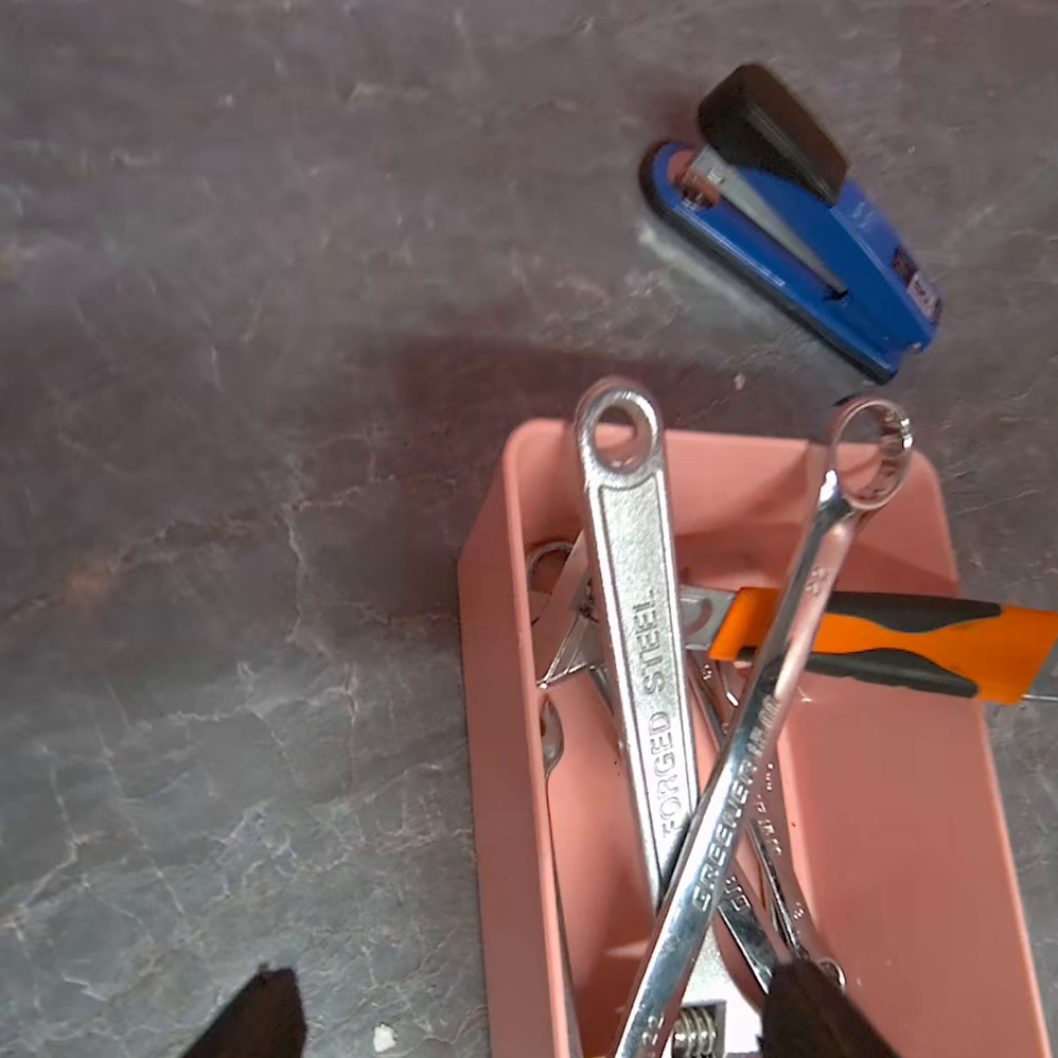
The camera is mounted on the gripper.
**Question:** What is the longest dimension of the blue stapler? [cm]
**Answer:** 14.4 centimetres

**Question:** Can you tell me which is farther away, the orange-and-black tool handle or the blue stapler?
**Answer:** the blue stapler

